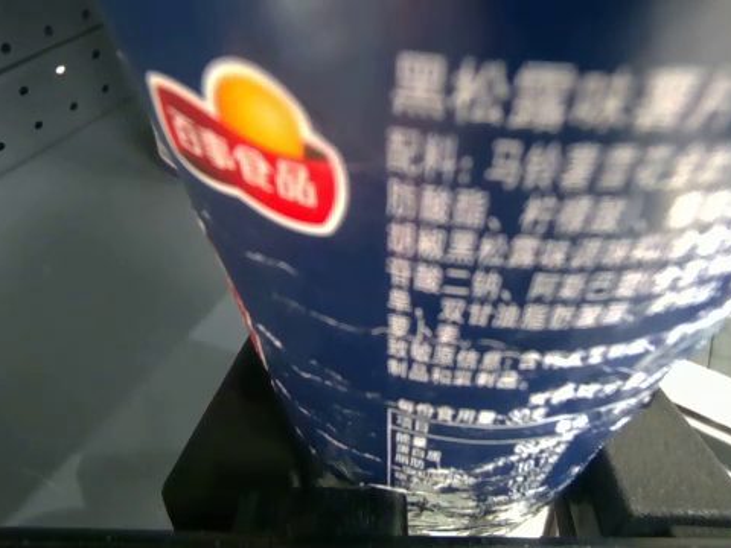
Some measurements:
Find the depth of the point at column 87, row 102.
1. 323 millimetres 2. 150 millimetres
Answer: 1
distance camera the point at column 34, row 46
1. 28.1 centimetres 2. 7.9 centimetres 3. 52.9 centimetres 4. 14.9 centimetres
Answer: 1
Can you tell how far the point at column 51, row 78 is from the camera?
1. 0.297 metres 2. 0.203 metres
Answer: 1
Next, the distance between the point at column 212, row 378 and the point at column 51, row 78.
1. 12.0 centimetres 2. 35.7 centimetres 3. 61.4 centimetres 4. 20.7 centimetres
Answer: 4
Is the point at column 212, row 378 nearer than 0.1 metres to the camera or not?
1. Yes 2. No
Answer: 2
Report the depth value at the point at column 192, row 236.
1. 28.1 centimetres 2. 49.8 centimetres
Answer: 1
